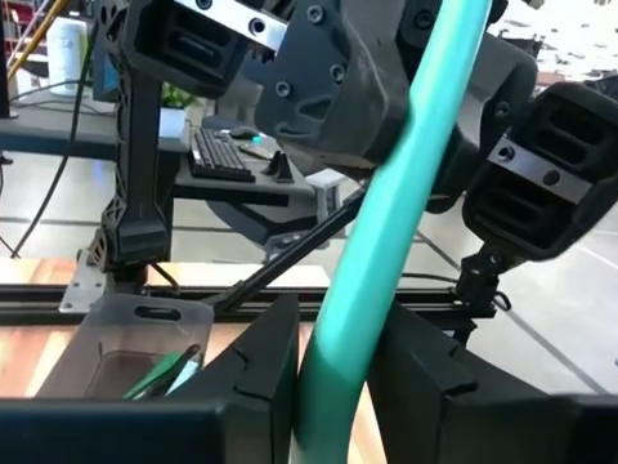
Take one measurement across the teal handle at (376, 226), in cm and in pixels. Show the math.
True span ≈ 1.1 cm
Endpoints: (357, 220), (411, 238)
Apparent span = √((411 - 357)² + (238 - 220)²) = 57 px
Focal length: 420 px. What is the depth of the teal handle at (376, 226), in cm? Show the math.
Depth = focal length · true span / apparent span = 420 · 1.1 / 57 = 8.1 cm
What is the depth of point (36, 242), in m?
2.374
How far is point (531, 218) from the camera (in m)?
0.170
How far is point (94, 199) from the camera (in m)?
3.056
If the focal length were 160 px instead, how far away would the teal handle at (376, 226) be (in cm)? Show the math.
Depth = focal length · true span / apparent span = 160 · 1.1 / 57 = 3.1 cm
